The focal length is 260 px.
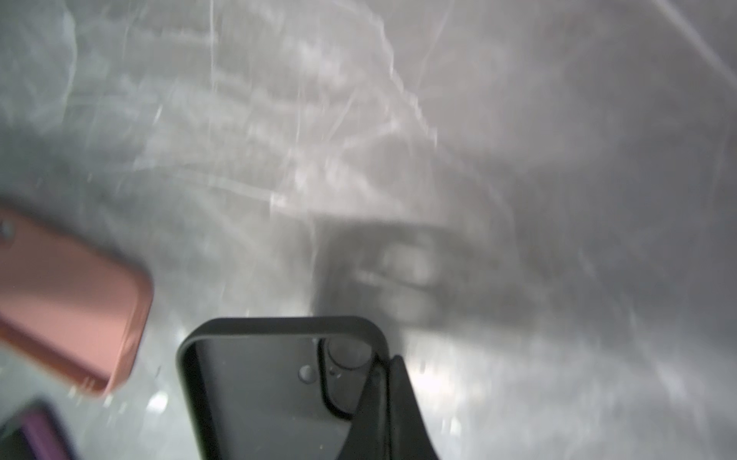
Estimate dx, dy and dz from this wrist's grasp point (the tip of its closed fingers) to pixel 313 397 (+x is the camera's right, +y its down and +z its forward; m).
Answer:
(-0.026, 0.012, 0.003)

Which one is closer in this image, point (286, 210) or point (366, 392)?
point (366, 392)

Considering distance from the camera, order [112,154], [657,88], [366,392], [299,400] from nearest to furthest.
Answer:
[366,392], [299,400], [657,88], [112,154]

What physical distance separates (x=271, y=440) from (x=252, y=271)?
0.078m

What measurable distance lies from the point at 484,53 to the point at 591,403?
17.0cm

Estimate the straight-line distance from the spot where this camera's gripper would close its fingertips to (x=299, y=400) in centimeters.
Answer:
3.4

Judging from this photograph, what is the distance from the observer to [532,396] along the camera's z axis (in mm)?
129

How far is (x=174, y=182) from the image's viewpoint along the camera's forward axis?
0.502 feet

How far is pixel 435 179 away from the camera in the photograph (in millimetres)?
133

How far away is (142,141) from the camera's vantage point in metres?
0.155

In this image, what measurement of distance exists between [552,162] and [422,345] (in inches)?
4.26

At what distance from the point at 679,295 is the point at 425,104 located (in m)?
0.147

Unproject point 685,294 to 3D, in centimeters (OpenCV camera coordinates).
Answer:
(14.0, 3.2, 12.0)

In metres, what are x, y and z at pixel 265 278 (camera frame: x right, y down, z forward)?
(-0.067, 0.030, 0.147)

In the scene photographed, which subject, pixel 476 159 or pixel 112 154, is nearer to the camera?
pixel 476 159

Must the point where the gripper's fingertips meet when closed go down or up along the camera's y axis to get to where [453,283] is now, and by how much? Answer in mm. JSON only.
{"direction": "up", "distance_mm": 21}

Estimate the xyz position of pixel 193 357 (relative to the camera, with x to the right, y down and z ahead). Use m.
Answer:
(-0.069, 0.046, 0.092)

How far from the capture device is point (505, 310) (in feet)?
0.427

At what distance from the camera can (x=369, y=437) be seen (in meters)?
0.060

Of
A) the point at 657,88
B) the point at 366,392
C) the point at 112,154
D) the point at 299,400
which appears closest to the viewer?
the point at 366,392

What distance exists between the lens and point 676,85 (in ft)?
0.389

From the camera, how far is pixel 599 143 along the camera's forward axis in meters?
0.123

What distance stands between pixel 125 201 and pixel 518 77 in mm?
234

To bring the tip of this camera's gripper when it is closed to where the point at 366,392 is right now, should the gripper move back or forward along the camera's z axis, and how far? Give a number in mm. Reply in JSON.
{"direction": "back", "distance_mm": 20}

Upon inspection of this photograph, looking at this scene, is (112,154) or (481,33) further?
(112,154)

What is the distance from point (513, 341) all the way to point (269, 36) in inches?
7.91

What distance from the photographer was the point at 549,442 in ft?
0.422
